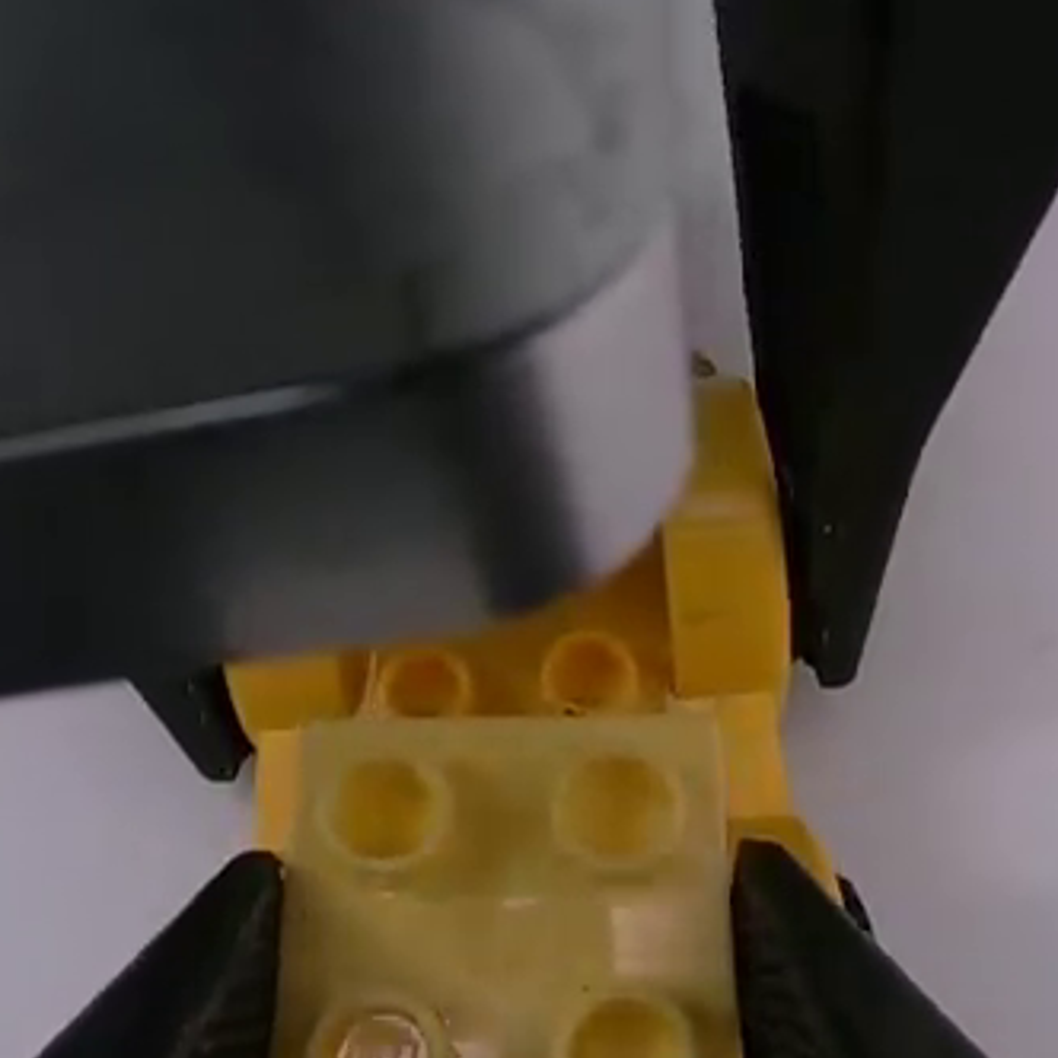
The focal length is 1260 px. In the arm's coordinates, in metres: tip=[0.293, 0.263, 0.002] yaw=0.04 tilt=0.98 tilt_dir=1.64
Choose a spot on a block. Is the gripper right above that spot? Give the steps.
Block: at (505, 1034)
Where the gripper would land: (513, 918)
Gap right in the image ≈ 0.000 m
Gap up in the image ≈ -0.009 m
Image right, in the arm's axes = (cos(yaw), sin(yaw)) = (cos(0.04), sin(0.04)) = (0.999, 0.040)
Image up, in the arm's axes = (-sin(yaw), cos(yaw)) = (-0.040, 0.999)
Move = gap right * image right + gap up * image up = 0.000 * (0.999, 0.040) + (-0.009) * (-0.040, 0.999) = (0.000, -0.009) m
Target = tip + move = (0.293, 0.263) + (0.000, -0.009) = (0.293, 0.254) m
Length of the move = sqrt(0.000^2 + (-0.009)^2) = 0.009 m
Lined up (within 0.02 m)? 0.009 < 0.02, so yes
